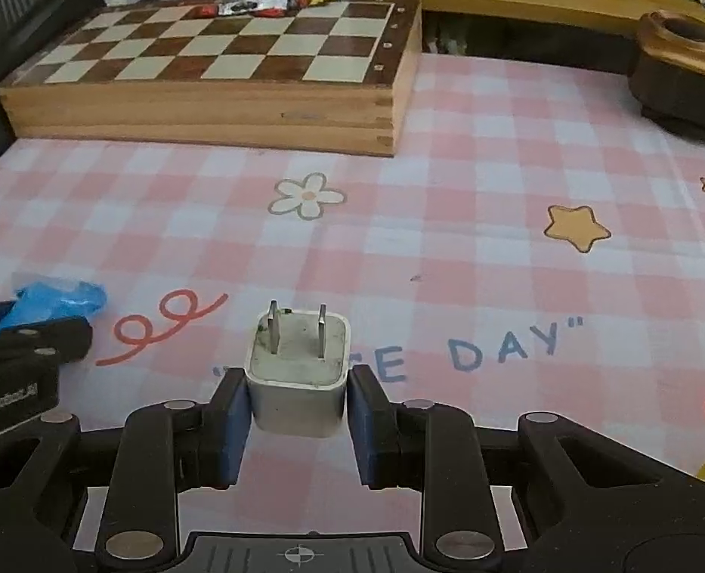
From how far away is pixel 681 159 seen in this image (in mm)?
305

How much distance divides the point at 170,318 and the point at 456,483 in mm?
195

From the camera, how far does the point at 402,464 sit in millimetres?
95

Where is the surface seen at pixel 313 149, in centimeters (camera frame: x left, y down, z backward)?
(2.2, -7.9, -31.9)

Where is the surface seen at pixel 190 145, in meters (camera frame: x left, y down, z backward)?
(0.101, -0.087, -0.334)

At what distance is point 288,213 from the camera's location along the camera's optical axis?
28.5 centimetres

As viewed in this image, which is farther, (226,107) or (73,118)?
(73,118)

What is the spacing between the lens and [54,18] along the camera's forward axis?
396 mm

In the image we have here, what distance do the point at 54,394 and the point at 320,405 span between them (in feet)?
0.302

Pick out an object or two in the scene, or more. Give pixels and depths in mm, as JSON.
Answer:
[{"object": "white flower", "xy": [305, 193], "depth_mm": 296}, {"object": "yellow star", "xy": [576, 227], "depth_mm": 269}, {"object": "white plug adapter", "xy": [297, 376], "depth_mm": 126}]

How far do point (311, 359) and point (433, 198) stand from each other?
0.587 feet

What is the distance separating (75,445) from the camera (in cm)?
8.0

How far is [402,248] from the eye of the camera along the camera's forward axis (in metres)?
0.266

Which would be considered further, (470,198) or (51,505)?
(470,198)

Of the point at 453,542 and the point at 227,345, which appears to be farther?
the point at 227,345

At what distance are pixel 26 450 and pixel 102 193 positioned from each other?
0.867ft

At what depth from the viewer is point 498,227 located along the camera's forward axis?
0.272 metres

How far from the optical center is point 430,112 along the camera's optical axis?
1.133 feet
